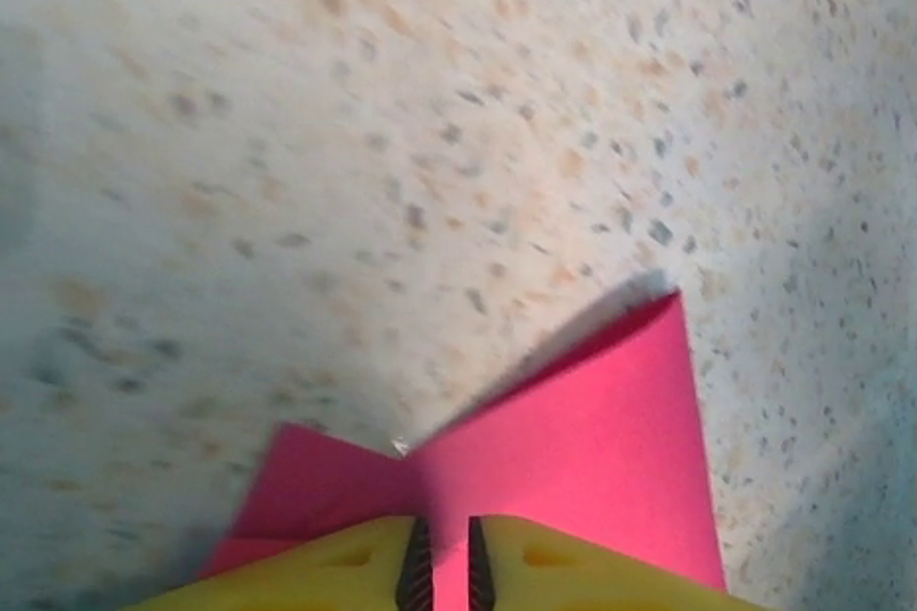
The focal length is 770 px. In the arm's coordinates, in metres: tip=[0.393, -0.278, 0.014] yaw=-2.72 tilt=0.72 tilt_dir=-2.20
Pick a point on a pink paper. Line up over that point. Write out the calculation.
Pink paper: at (589, 449)
Spot straight below the gripper: (427, 540)
Gap right in the picture ≈ 0.029 m
Gap up in the picture ≈ 0.004 m
Picture right, in the arm's axes = (cos(yaw), sin(yaw)) = (cos(-2.72), sin(-2.72)) = (-0.912, -0.409)
Picture up, in the arm's axes = (-sin(yaw), cos(yaw)) = (0.409, -0.912)
Move = gap right × picture right + gap up × picture up = 0.029 × (-0.912, -0.409) + 0.004 × (0.409, -0.912) = (-0.025, -0.016) m
Target = tip + move = (0.393, -0.278) + (-0.025, -0.016) = (0.368, -0.294) m
Distance to move = √((-0.025)² + (-0.016)²) = 0.030 m
Lined up already (within 0.02 m)? 0.030 ≥ 0.02, so no
